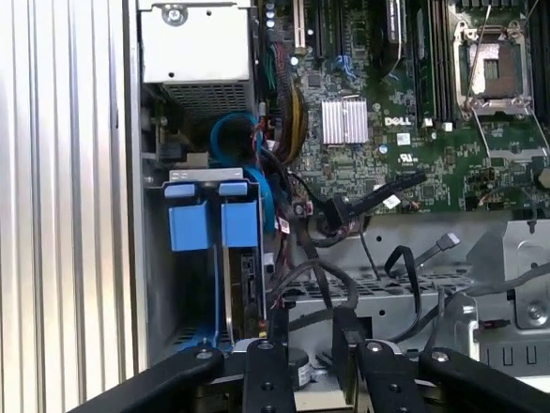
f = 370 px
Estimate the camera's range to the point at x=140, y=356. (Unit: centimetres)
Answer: 21.0 centimetres
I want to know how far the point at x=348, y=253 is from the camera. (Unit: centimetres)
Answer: 37.3 centimetres
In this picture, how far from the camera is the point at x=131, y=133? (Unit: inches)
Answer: 8.3 inches
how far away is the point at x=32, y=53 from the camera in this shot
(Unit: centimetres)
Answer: 38.3 centimetres
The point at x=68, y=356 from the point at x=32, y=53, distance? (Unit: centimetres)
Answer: 31.2 centimetres
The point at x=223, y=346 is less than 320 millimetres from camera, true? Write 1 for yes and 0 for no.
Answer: 1
